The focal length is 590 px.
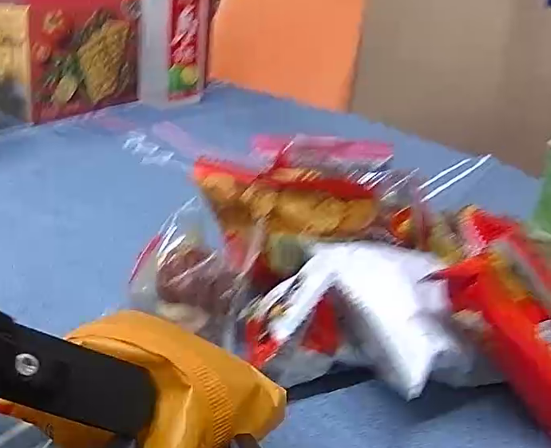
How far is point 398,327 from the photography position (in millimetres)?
207

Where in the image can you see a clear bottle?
[178, 35]

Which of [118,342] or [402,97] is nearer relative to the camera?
[118,342]

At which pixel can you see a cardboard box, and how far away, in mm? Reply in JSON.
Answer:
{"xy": [493, 43], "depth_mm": 812}

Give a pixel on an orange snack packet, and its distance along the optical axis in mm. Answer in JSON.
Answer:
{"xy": [206, 402], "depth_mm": 125}

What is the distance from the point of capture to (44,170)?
1.340 feet

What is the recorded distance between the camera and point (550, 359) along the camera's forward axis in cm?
19.7

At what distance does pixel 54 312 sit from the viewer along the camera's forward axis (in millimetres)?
257

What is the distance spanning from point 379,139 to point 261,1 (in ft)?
2.117

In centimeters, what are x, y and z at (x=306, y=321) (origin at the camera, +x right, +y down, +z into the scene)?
(1.1, 3.5, 21.2)

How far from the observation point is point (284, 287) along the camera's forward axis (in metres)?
0.227

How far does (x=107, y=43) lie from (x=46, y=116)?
0.091 m

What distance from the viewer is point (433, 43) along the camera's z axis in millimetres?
859

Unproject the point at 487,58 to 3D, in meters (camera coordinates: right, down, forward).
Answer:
(0.316, -0.248, 0.822)

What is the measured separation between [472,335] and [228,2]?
103.3 centimetres

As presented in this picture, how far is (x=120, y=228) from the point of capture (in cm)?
33.6

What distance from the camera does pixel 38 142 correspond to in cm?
46.1

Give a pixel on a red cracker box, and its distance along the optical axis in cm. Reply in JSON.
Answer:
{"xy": [86, 43], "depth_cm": 50.9}

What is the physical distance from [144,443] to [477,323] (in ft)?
0.430

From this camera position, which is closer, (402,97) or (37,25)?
(37,25)
